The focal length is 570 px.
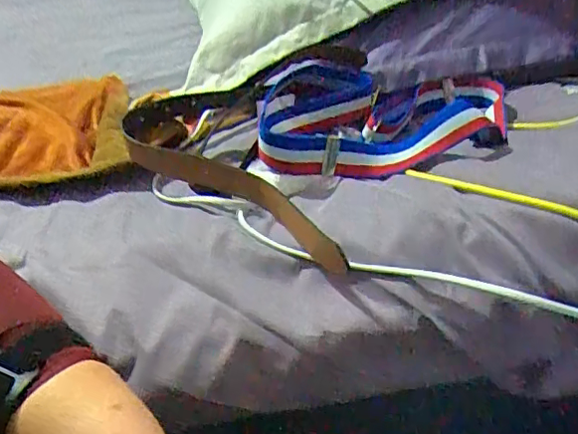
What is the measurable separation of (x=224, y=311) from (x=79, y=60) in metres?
0.907

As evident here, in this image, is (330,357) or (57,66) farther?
(57,66)

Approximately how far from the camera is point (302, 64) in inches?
21.52

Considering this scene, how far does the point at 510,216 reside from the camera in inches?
14.63

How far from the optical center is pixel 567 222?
36.5cm

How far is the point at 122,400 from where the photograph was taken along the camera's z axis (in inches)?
10.91

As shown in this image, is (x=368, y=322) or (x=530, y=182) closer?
(x=368, y=322)

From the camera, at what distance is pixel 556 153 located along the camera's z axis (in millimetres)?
441

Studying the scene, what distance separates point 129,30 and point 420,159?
81.9 centimetres

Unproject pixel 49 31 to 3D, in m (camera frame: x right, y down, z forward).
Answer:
(-0.478, -0.370, 1.132)

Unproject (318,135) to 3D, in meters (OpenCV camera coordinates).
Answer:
(0.023, -0.064, 0.446)

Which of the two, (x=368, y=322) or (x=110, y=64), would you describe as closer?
(x=368, y=322)

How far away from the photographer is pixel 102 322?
0.361m

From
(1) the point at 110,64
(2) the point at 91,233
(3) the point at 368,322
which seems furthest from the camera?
(1) the point at 110,64

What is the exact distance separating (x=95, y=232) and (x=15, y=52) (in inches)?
34.80

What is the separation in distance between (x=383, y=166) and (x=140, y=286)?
0.694 feet

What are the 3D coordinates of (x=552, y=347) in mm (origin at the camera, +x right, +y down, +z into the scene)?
(160, 79, 344)

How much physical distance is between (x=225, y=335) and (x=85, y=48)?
3.044 ft

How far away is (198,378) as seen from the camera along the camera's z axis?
35.3 centimetres

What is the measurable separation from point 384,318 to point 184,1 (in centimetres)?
88.0

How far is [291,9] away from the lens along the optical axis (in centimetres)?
61.3

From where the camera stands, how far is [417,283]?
0.355 m

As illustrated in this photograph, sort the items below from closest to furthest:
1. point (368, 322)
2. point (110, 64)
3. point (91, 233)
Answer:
1. point (368, 322)
2. point (91, 233)
3. point (110, 64)
